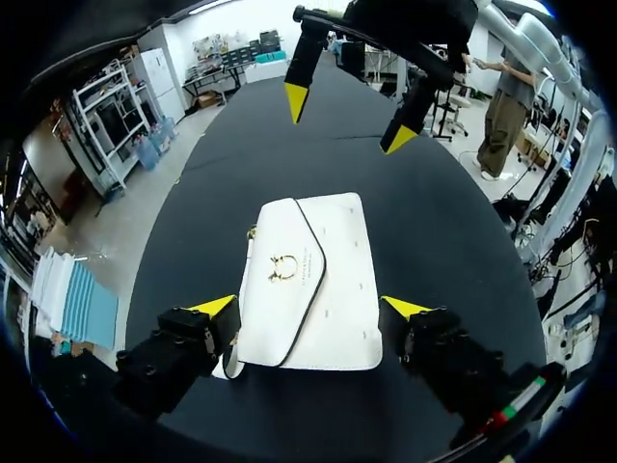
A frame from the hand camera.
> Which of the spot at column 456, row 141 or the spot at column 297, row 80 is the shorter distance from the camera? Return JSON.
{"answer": "spot at column 297, row 80"}
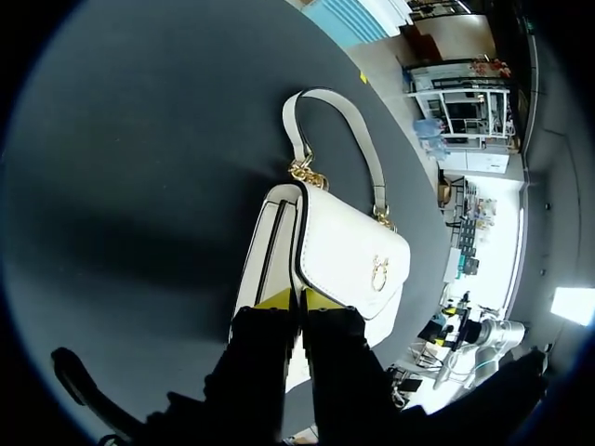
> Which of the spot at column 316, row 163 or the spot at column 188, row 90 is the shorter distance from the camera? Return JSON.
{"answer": "spot at column 188, row 90"}
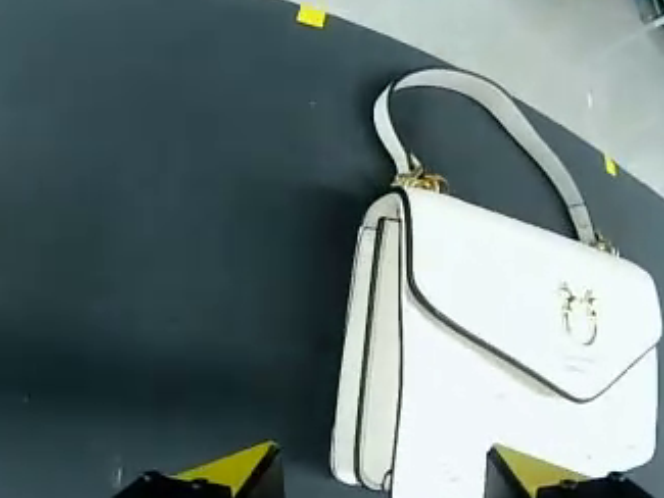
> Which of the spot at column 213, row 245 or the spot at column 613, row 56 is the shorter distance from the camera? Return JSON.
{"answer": "spot at column 213, row 245"}
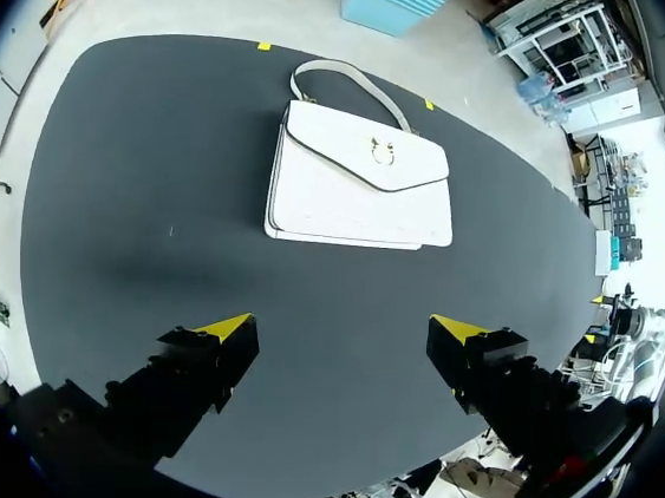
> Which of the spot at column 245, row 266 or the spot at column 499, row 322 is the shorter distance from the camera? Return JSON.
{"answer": "spot at column 245, row 266"}
